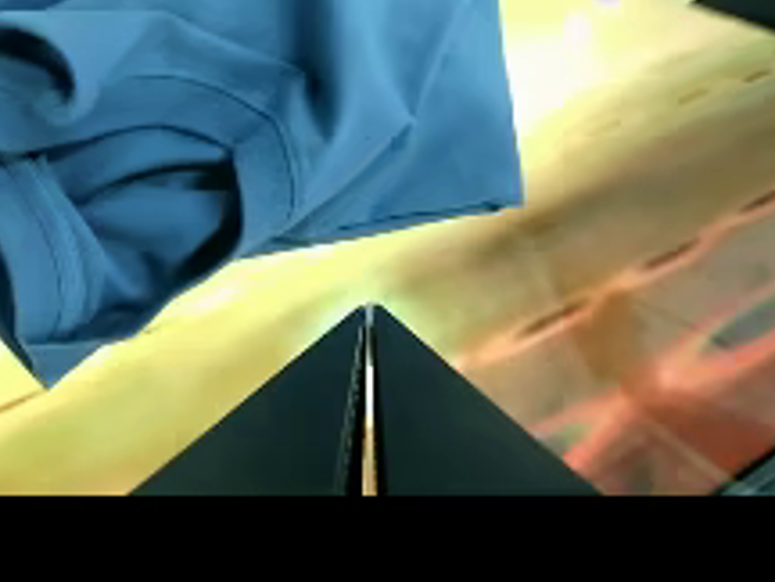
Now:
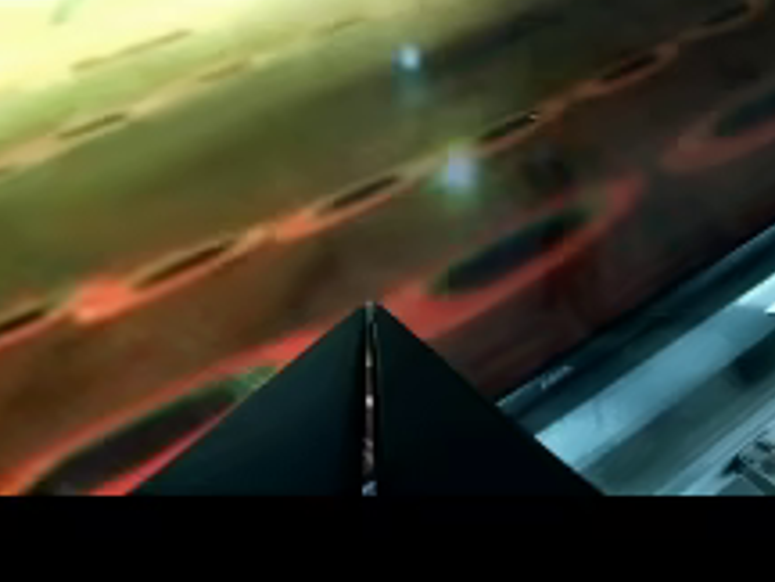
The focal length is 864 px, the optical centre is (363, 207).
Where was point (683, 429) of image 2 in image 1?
out of view
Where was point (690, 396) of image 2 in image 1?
out of view
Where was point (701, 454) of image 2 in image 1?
out of view
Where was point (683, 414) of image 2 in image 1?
out of view
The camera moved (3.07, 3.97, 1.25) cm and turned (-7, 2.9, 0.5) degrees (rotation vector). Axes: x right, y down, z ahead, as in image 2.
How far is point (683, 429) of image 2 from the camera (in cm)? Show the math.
Same point in image 1: out of view, so can't triangulate
Depth by eye ~ 62.2 cm
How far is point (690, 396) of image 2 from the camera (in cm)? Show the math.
Same point in image 1: out of view, so can't triangulate
Depth by eye ~ 62.5 cm
